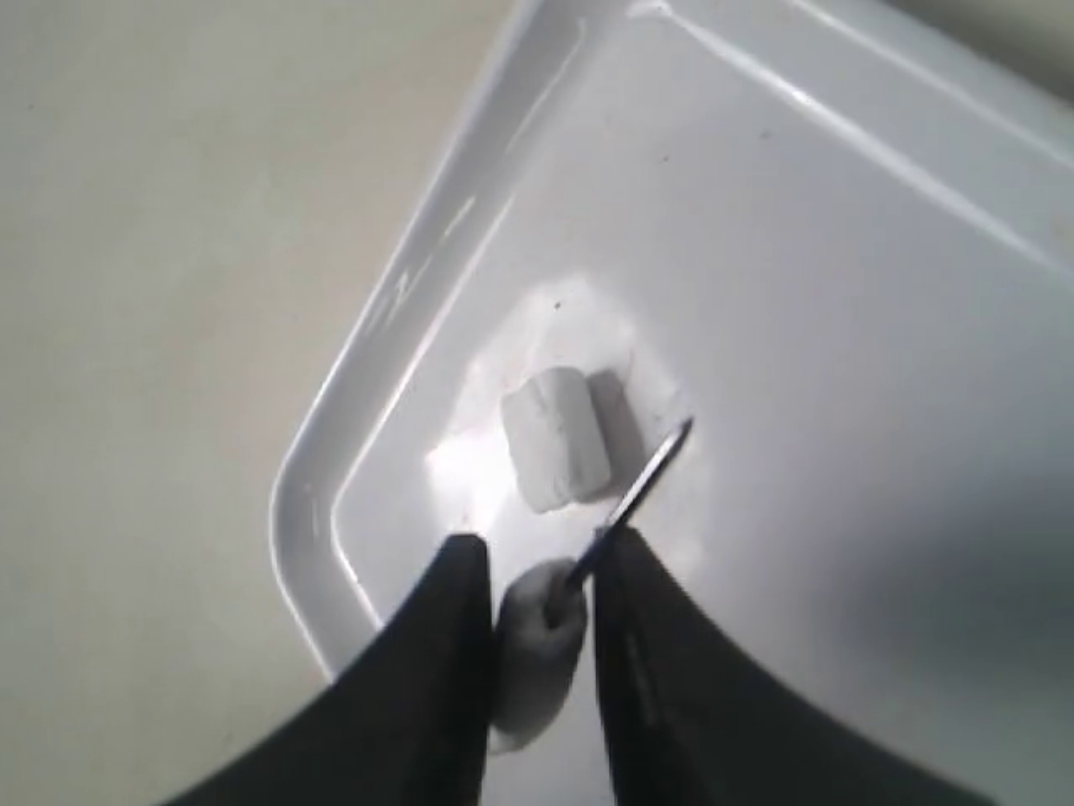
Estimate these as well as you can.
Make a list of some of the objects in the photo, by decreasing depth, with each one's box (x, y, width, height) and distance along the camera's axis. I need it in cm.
white block: [502, 368, 111, 144]; 16.7 cm
white tray: [272, 0, 802, 806]; 14.8 cm

